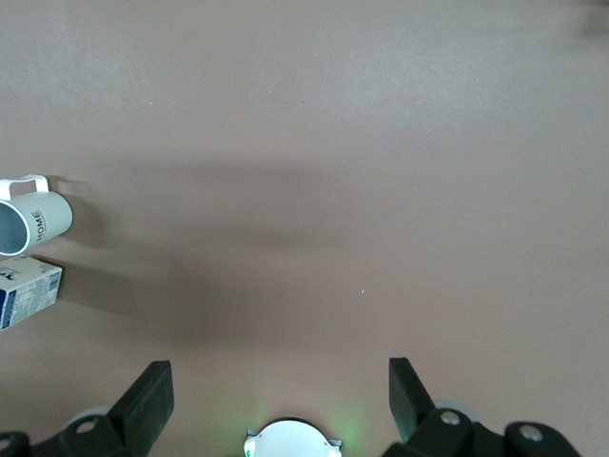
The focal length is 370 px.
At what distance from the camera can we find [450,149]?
529 millimetres

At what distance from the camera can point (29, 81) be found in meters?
0.555

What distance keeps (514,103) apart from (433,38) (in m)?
0.143

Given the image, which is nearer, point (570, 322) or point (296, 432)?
point (570, 322)

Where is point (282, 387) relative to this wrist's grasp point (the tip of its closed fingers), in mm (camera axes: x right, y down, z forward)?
(-34, 229, 506)

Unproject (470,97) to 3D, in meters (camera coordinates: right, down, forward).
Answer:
(0.227, -0.183, 0.507)

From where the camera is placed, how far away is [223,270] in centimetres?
61.5

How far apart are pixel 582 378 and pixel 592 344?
0.216 ft

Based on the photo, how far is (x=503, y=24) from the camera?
478 millimetres

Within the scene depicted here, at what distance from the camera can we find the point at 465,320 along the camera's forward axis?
60.2 cm

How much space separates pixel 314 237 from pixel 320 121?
17.7 centimetres

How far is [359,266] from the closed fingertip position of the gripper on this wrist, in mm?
438

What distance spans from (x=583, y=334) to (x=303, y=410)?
19.40 inches

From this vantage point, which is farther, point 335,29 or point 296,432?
point 296,432

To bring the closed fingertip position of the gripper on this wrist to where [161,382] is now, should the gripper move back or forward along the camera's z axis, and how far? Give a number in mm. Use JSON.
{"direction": "back", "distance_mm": 26}

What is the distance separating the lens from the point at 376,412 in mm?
667

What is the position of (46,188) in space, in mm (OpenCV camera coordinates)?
(-420, -66, 588)

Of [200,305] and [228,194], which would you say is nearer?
[228,194]

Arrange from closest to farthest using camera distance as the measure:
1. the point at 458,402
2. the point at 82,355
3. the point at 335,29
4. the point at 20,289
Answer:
the point at 335,29, the point at 20,289, the point at 458,402, the point at 82,355

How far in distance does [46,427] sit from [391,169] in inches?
33.44

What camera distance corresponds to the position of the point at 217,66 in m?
0.525

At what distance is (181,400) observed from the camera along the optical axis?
699mm

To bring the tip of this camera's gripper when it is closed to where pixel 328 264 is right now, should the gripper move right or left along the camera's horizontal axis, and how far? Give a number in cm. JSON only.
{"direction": "right", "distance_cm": 4.6}

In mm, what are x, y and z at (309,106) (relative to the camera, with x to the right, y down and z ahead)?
(4, -178, 529)

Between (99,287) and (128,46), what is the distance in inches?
15.76

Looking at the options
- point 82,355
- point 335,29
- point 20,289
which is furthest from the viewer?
point 82,355

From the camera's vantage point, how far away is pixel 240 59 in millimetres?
520
